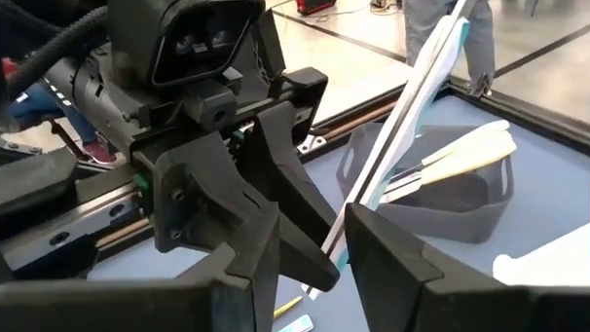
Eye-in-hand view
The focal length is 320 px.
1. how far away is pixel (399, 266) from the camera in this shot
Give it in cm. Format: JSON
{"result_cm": 6.5}
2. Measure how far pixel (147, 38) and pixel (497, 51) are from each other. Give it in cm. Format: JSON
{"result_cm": 290.4}
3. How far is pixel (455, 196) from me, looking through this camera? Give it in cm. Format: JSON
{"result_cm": 44.1}
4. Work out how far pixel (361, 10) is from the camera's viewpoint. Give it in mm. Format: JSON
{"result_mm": 3775}
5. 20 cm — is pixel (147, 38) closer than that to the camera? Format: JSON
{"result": true}
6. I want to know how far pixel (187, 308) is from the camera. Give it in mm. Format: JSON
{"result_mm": 36}
